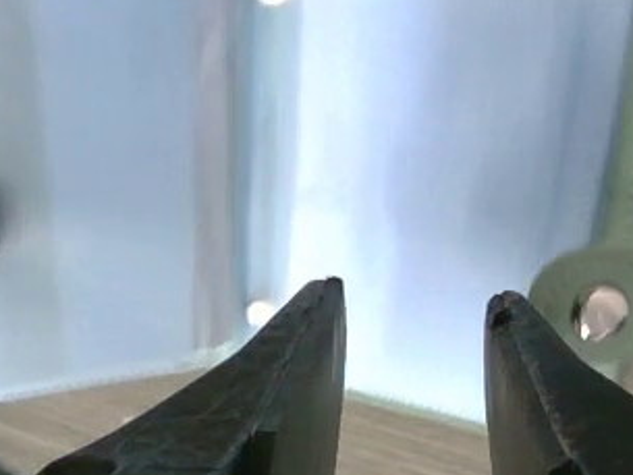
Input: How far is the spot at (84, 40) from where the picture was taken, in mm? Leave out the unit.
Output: 166
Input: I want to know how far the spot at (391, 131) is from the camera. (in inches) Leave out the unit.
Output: 6.9
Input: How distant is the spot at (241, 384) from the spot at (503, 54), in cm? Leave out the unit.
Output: 8.9
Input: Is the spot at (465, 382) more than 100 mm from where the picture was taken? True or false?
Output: True
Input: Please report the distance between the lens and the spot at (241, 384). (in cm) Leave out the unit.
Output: 10.3
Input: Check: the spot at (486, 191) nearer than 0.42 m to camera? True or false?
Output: True
